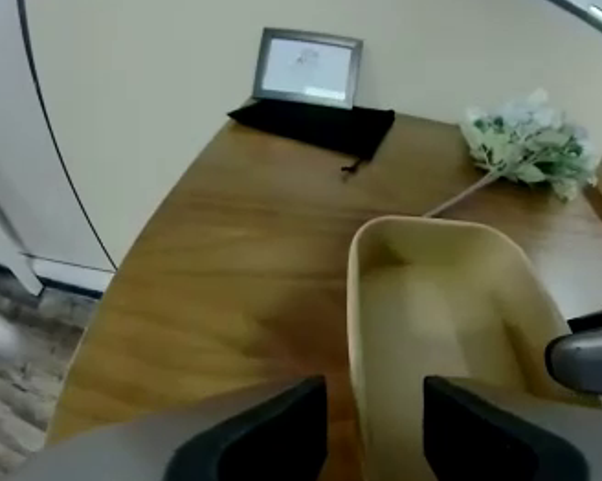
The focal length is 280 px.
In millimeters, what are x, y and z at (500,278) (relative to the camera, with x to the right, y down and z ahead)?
(106, 21, 124)

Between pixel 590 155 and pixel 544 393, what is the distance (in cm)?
32.5

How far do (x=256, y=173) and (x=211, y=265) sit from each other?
11.6 cm

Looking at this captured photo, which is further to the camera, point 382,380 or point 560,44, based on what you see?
point 560,44

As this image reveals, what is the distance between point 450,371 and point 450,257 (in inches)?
2.45

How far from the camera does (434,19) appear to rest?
1.037 feet

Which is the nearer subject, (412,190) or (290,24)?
(412,190)

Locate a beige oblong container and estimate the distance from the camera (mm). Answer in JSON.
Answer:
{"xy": [445, 329], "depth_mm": 124}

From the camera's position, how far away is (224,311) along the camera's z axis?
0.560ft

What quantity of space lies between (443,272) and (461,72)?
1.329ft

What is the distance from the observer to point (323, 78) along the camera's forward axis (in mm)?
379

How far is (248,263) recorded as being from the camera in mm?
197

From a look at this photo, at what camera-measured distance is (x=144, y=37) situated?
39.9cm

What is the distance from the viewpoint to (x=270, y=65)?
38.4 cm

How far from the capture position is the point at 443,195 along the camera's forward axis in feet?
0.847

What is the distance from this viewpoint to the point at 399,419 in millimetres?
105

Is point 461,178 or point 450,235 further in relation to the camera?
point 461,178

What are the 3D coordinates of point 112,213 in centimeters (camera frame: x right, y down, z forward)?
(-48.7, -6.7, 68.3)
